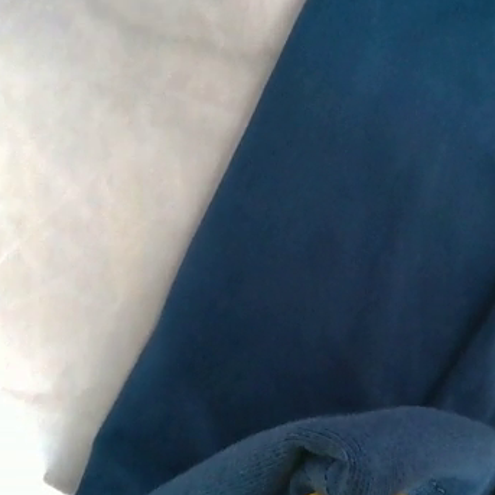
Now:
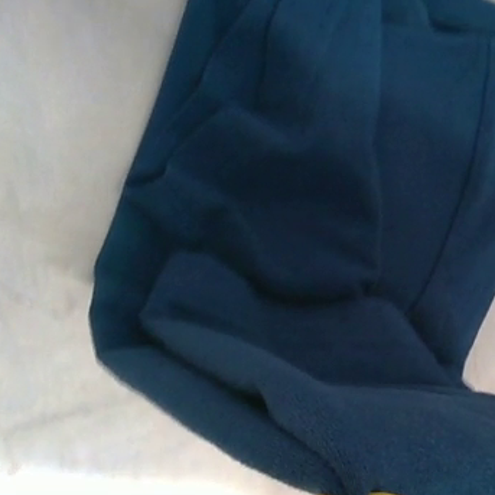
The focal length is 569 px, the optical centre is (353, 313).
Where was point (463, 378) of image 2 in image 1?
out of view
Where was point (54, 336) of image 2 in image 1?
out of view
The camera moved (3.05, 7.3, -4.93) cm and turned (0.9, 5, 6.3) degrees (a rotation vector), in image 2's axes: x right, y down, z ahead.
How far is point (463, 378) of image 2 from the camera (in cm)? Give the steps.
Same point in image 1: out of view, so can't triangulate
Estimated depth ≈ 34.6 cm
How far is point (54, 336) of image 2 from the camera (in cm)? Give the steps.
Same point in image 1: out of view, so can't triangulate
Estimated depth ≈ 22.1 cm
